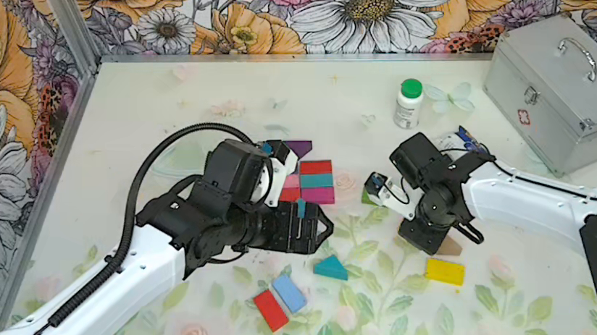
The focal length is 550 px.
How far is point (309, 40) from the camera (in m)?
1.253
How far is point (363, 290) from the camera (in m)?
0.901
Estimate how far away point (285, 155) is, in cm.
76.7
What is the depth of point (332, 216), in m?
0.988
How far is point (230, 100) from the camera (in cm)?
117.1
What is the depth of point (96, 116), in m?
1.151
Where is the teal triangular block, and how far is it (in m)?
(331, 266), 0.911 m
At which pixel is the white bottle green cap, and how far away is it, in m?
(406, 112), 1.078 m
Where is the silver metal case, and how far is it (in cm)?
(541, 77), 99.5 cm
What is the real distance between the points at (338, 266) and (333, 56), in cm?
53.7
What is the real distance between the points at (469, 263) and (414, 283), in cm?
10.4
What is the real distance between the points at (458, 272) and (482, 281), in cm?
4.2
